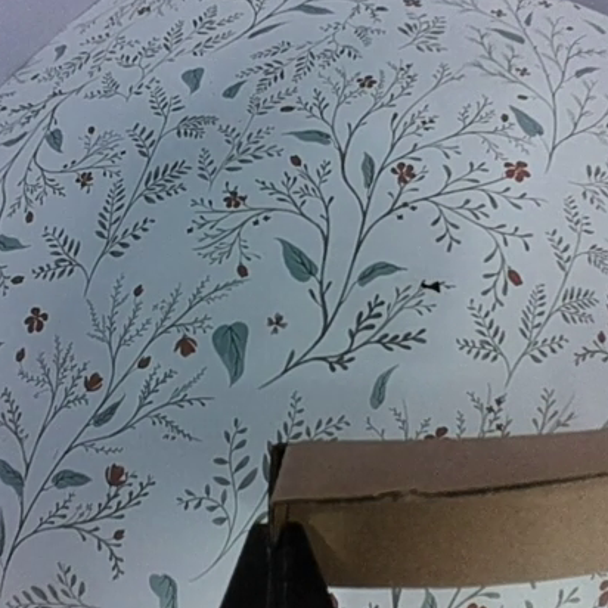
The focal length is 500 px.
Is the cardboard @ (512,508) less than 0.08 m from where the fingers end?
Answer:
yep
